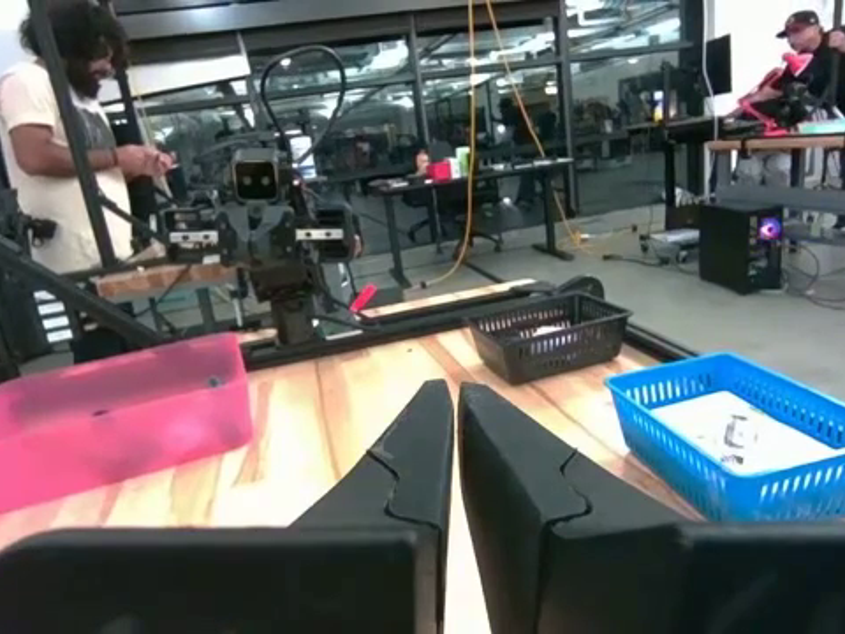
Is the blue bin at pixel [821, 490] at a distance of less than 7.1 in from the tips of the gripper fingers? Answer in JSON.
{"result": false}

